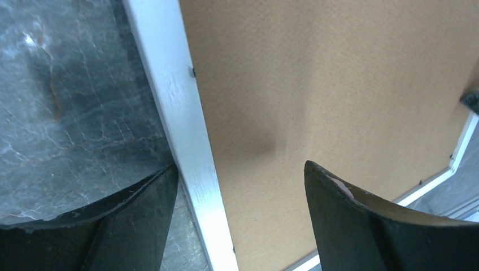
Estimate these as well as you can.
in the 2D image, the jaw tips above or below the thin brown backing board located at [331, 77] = Below.
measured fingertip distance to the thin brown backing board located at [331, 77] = 8.9cm.
